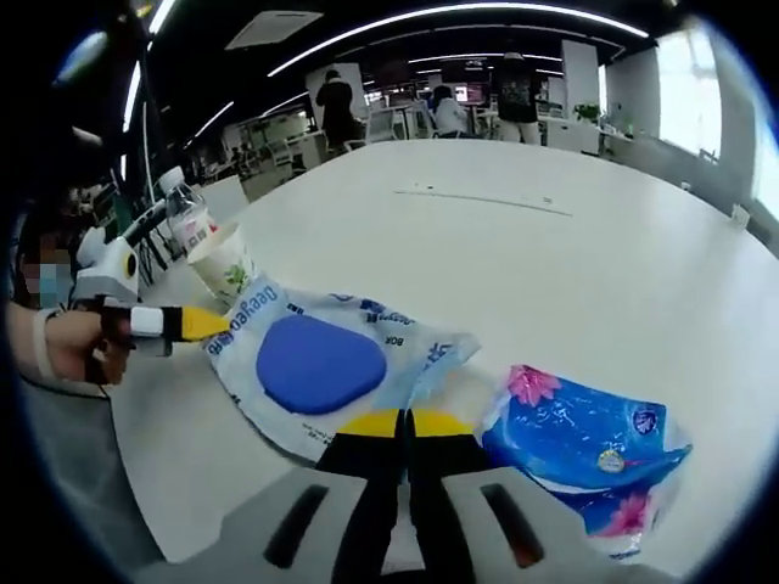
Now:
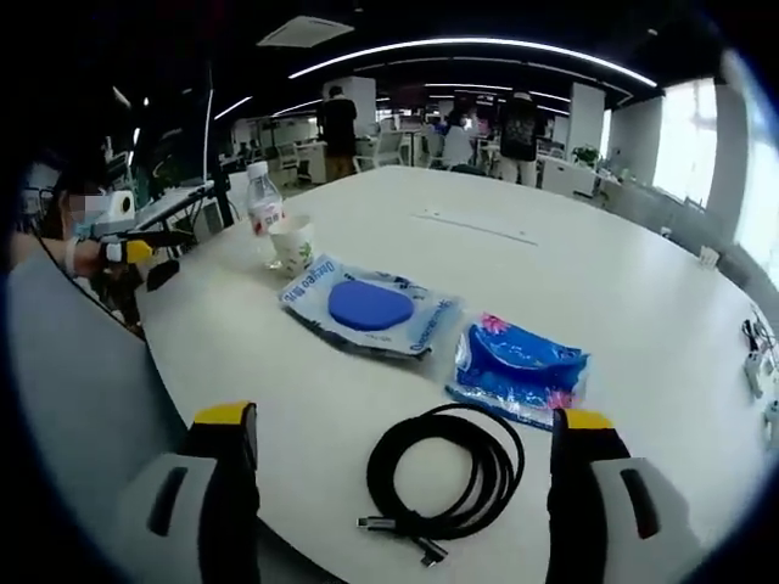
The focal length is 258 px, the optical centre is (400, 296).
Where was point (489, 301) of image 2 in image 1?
[520, 326]
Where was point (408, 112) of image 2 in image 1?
[397, 90]
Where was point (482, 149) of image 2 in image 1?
[479, 116]
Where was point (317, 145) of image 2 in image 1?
[308, 137]
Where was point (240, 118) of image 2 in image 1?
[228, 124]
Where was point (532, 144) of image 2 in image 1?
[531, 104]
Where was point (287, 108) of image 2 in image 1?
[274, 107]
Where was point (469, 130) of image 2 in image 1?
[462, 100]
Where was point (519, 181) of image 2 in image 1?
[523, 143]
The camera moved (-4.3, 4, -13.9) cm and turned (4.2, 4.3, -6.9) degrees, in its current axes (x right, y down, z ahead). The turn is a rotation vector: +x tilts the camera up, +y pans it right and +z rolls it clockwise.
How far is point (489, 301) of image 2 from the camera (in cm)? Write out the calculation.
In image 1: (520, 326)
Lens distortion: too large to triangulate
Estimated depth ≈ 32.2 cm
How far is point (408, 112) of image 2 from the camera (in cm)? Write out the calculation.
In image 1: (397, 90)
Lens distortion: too large to triangulate
Estimated depth ≈ 306.4 cm
